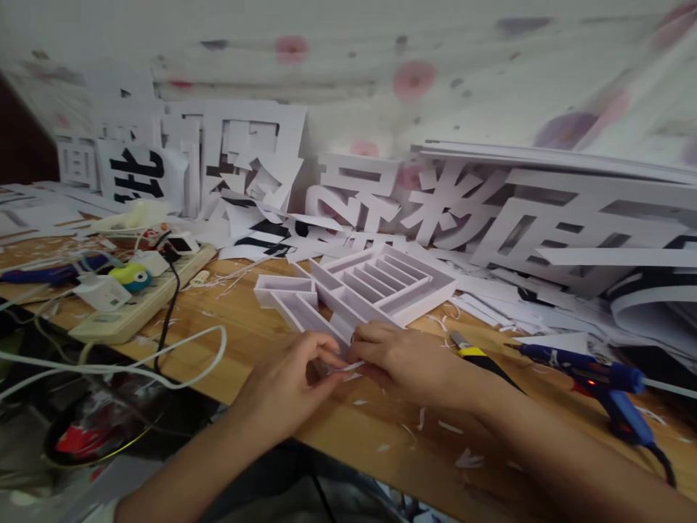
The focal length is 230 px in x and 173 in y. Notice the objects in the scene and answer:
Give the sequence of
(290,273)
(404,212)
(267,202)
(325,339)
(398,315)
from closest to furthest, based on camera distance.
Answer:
1. (325,339)
2. (398,315)
3. (290,273)
4. (267,202)
5. (404,212)

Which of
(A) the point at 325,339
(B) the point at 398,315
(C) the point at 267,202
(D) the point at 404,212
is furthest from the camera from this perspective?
(D) the point at 404,212

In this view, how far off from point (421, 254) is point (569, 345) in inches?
12.86

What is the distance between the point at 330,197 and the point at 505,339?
54.2cm

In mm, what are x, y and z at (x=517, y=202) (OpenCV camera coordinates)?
(301, -140, 409)

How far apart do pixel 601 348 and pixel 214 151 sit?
96.9cm

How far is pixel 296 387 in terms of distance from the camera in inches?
7.33

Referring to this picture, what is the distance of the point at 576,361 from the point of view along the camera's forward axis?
9.91 inches

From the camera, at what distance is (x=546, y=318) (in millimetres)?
374

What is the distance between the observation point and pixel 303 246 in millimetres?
564

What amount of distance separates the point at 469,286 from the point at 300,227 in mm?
467

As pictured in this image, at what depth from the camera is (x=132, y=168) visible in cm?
69.8

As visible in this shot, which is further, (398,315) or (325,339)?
(398,315)

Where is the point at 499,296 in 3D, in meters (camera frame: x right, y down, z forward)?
(0.275, 0.084, 0.418)

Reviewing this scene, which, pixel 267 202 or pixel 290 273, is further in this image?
pixel 267 202

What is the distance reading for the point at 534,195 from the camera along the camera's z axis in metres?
0.431

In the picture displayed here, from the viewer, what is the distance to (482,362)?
11.73 inches

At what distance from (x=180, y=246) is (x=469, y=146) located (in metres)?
0.592

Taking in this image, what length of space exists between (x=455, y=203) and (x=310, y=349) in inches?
19.34

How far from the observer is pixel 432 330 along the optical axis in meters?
0.356

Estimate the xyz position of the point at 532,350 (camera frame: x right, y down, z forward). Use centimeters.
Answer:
(23.4, 15.0, 29.2)

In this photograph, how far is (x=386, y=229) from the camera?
0.692 meters

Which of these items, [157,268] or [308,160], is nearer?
[157,268]
